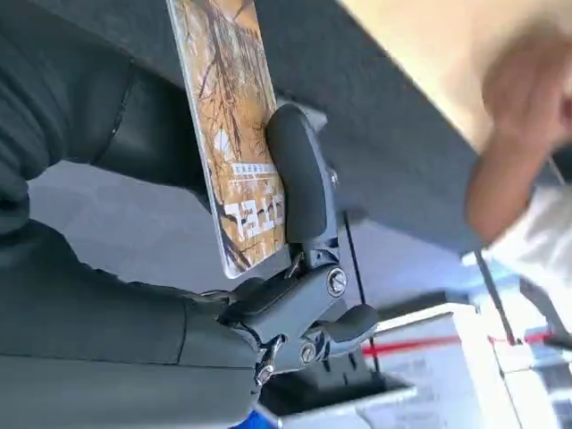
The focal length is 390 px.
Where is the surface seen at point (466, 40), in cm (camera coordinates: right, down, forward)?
(15.3, -14.8, 32.3)

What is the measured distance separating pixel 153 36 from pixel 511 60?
1.08 metres

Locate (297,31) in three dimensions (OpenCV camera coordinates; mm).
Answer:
(34, -553, 1168)

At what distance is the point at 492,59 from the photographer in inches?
13.57

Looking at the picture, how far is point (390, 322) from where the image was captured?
5.30 metres

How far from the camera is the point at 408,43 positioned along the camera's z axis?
0.32 m

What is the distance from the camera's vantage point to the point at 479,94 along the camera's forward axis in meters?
0.38

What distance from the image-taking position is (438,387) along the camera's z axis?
4632 millimetres

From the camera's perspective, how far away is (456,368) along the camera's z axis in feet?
15.28

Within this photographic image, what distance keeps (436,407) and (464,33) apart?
5.17m

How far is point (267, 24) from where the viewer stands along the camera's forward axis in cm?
114.1

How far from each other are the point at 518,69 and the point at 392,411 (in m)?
5.20

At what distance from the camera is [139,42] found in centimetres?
115.8

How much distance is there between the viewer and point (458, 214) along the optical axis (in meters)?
2.65

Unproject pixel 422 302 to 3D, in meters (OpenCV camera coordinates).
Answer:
(1.845, 1.191, 5.152)
